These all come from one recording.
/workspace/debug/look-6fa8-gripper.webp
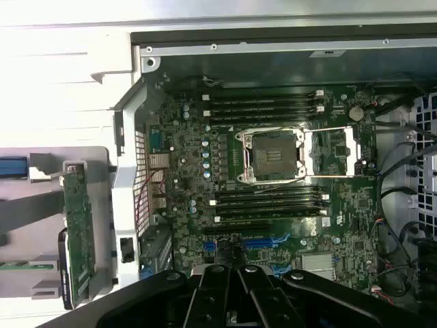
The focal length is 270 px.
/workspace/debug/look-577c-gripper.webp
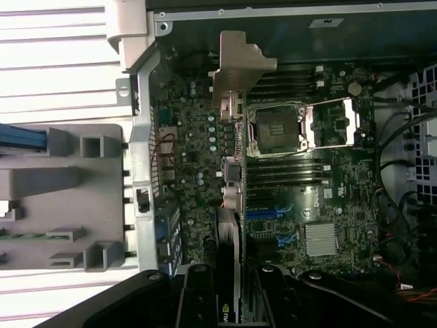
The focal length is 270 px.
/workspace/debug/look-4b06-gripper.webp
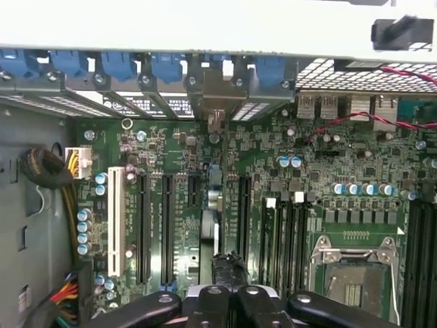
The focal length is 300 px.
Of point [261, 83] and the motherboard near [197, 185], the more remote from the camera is the motherboard near [197, 185].
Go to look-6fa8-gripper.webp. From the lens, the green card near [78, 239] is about 0.313 m away.
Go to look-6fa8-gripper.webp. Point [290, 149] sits 0.359 m from the camera.
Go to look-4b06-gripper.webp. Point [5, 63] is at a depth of 0.116 m.
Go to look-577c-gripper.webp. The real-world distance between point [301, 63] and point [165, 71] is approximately 0.196 m.
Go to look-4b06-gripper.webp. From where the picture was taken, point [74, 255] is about 0.236 m away.
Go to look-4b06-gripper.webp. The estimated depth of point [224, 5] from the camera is 0.090 m.
